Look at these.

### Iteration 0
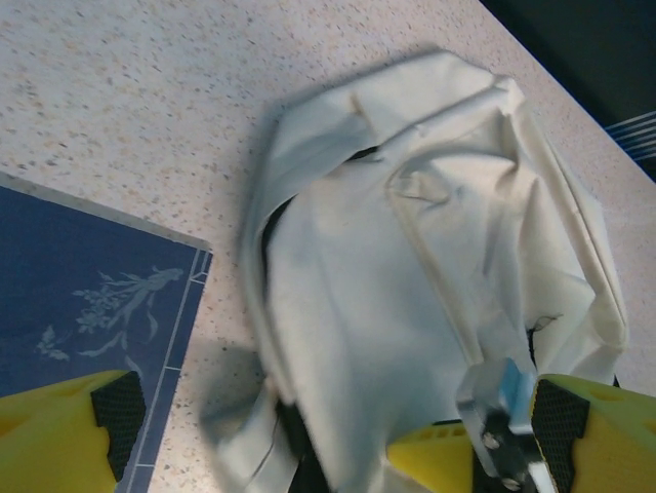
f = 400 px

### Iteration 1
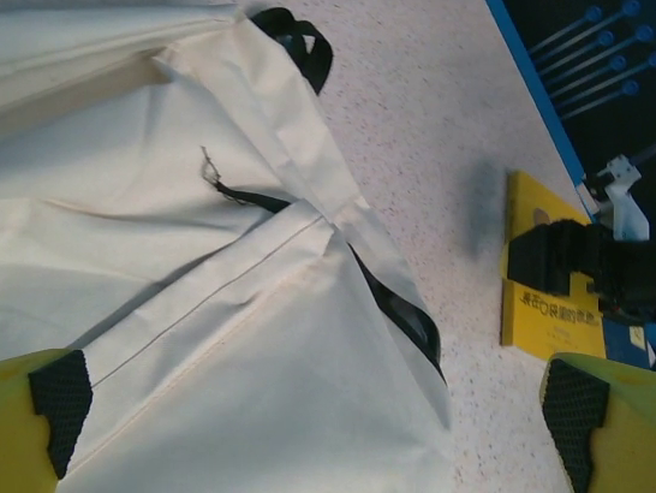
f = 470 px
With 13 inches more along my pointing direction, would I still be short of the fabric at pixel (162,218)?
no
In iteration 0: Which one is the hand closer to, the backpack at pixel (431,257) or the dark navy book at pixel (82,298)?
dark navy book
